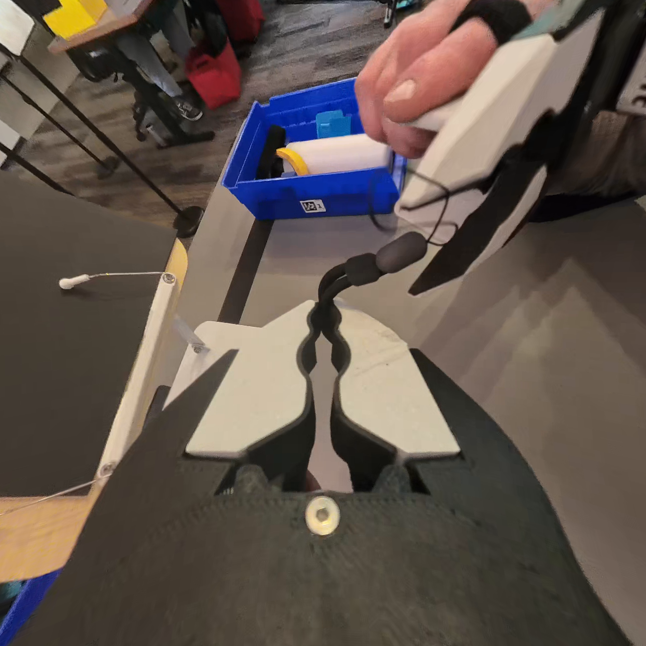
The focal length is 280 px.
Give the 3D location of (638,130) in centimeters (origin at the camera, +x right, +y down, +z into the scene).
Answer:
(30.3, -18.4, 26.1)

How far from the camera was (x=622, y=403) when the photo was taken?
0.28m

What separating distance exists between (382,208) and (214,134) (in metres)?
2.26

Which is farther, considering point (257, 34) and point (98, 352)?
point (257, 34)

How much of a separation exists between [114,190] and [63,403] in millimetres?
2793

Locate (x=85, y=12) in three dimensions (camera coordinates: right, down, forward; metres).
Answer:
(-1.284, -1.695, 1.525)

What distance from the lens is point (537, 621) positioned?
38 millimetres

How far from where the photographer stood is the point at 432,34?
122 mm

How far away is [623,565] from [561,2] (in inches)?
16.06

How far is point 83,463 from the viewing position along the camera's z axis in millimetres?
241

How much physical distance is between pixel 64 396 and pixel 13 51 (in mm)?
1486

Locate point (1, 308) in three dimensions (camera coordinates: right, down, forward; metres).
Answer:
(-0.287, -0.013, 0.251)

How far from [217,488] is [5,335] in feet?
1.05

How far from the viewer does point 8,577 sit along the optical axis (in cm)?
20.8

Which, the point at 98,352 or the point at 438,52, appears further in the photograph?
the point at 98,352

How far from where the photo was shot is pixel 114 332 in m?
0.28

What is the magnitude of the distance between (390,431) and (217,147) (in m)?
2.55

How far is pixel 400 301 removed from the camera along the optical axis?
15.90 inches

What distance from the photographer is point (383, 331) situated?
0.336 feet

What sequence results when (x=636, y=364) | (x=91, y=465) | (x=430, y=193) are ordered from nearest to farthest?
1. (x=430, y=193)
2. (x=91, y=465)
3. (x=636, y=364)

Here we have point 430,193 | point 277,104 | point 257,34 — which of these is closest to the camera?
point 430,193

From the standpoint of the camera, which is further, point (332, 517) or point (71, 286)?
point (71, 286)

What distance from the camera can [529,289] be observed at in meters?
0.35
